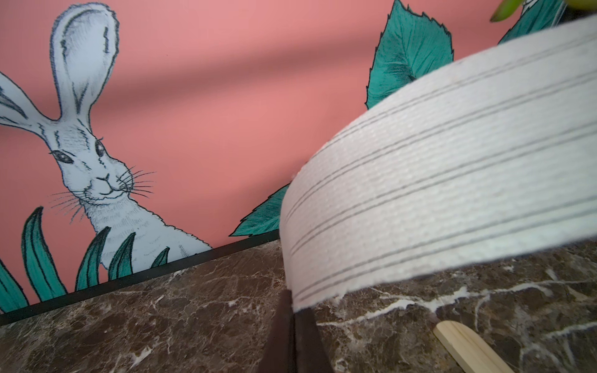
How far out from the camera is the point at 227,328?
9.19 inches

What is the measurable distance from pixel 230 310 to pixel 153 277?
12.6cm

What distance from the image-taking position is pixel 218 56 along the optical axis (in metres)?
0.213

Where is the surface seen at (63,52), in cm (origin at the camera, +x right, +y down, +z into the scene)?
(-20.5, -11.0, 17.4)

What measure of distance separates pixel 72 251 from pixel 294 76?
0.352 m

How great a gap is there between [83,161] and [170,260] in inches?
6.76

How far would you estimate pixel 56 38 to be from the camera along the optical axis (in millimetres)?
169

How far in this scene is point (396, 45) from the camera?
26.9 cm

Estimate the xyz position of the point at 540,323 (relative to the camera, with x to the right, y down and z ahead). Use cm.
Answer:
(24.6, 13.0, 22.4)

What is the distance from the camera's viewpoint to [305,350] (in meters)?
0.063

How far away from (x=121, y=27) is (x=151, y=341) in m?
0.293

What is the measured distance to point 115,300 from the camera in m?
0.263

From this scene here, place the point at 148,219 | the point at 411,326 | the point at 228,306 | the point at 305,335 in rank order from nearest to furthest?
the point at 305,335
the point at 411,326
the point at 228,306
the point at 148,219

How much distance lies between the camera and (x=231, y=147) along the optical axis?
0.266 m

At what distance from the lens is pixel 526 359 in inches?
8.02

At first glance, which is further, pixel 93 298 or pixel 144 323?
pixel 93 298

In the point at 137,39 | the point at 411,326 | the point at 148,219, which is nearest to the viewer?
the point at 137,39

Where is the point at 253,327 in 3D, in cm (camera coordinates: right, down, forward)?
(-5.0, 14.4, 23.3)

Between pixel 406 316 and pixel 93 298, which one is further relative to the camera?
pixel 93 298

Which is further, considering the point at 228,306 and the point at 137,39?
the point at 228,306

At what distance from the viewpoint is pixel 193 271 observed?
287mm

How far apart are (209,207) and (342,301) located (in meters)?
0.210

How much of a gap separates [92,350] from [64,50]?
28.0 centimetres
